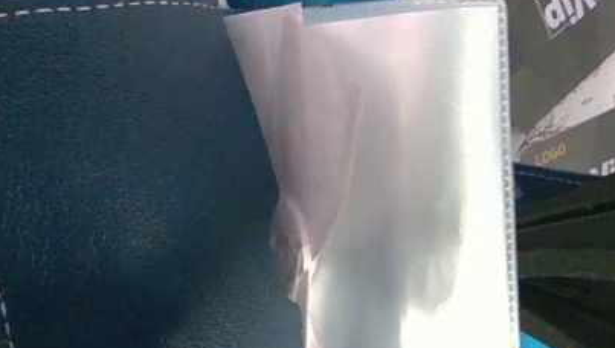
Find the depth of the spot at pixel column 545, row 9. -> about 21.2 centimetres
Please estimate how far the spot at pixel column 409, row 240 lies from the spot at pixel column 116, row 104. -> about 6.1 centimetres
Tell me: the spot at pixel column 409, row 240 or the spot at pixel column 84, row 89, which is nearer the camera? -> the spot at pixel column 84, row 89
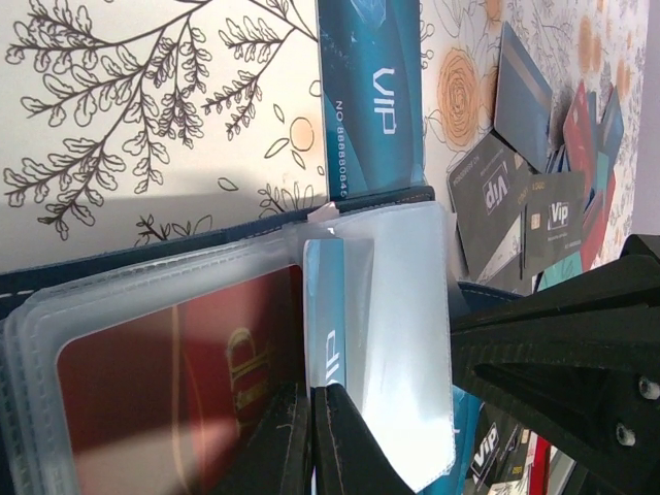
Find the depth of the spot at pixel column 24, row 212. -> about 6.9 centimetres
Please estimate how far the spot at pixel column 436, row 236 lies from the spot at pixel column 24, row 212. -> about 11.5 centimetres
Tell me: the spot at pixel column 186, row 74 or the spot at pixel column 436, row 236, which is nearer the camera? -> the spot at pixel column 186, row 74
